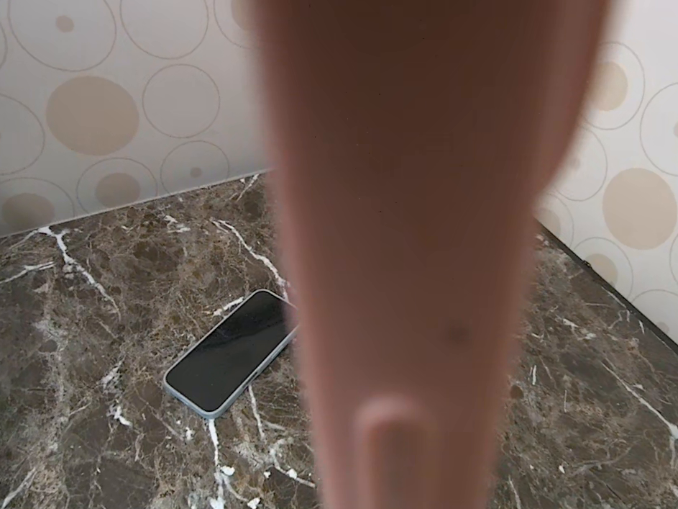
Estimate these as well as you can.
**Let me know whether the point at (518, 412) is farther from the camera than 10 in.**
Yes

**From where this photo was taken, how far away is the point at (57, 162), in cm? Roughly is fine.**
70 cm

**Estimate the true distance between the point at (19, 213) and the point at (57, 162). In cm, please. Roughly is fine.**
9 cm

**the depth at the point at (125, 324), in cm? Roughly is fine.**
57 cm

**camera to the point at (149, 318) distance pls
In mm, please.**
580 mm

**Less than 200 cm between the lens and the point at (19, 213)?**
Yes

